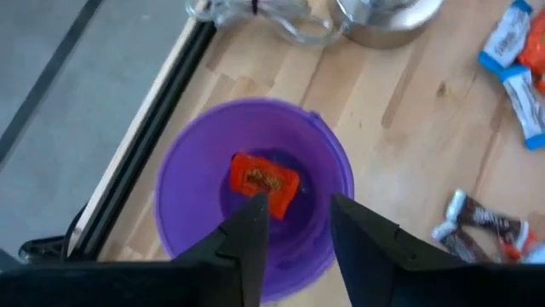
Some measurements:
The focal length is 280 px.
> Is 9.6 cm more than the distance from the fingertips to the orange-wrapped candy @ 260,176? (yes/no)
no
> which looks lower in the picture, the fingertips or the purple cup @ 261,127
the fingertips
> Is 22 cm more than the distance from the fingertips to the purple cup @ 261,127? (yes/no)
yes
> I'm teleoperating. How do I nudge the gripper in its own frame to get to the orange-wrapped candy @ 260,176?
left by 2.7 cm, down by 6.7 cm, forward by 17.7 cm
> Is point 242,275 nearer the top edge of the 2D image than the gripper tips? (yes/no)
no
